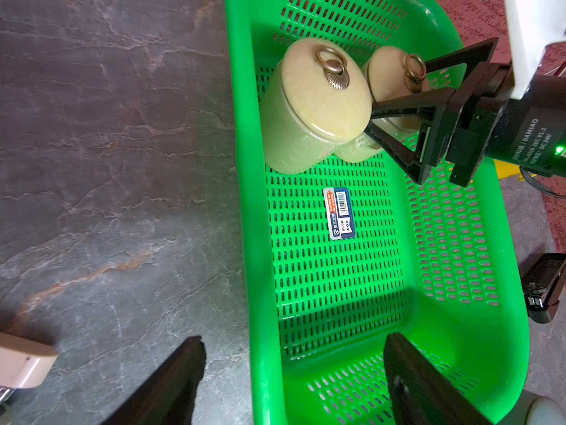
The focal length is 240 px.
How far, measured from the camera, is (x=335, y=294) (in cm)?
25.3

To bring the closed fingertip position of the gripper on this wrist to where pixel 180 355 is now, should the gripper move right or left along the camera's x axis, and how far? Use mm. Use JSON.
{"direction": "left", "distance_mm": 39}

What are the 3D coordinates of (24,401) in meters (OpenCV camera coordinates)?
(-0.160, 0.110, 0.157)

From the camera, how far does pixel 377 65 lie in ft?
0.691

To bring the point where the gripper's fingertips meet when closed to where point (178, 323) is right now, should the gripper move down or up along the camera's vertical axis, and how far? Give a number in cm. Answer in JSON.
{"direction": "down", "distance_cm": 3.3}

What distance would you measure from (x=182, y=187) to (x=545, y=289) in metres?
0.566

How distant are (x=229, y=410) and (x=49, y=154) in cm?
23.0

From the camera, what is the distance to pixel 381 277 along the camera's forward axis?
0.909 ft

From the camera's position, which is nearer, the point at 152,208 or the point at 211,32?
the point at 152,208

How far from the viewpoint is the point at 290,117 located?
173mm

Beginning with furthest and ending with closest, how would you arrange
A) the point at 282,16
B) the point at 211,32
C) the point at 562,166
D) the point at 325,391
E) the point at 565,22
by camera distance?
1. the point at 211,32
2. the point at 282,16
3. the point at 325,391
4. the point at 562,166
5. the point at 565,22

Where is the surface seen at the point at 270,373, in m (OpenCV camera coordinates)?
(-0.006, 0.078, 0.125)

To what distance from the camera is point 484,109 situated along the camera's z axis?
0.488 feet

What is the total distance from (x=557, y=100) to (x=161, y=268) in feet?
1.000

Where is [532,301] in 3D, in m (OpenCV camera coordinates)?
(0.421, 0.140, 0.381)

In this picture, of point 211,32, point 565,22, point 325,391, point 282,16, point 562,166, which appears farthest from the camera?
point 211,32

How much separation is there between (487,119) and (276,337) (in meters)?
0.184

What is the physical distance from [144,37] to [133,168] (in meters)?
0.119

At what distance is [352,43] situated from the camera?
0.872ft

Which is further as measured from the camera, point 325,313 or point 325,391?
point 325,313

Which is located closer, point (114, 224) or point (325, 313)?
point (114, 224)

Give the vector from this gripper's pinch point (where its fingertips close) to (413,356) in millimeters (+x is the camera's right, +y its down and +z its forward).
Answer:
(39, -5, -18)

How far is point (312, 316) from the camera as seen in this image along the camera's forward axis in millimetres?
236

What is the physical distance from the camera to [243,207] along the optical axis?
0.451ft

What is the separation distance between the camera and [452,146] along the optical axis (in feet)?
0.571

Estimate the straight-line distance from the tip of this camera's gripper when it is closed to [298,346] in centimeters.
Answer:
14.7

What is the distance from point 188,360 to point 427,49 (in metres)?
0.359
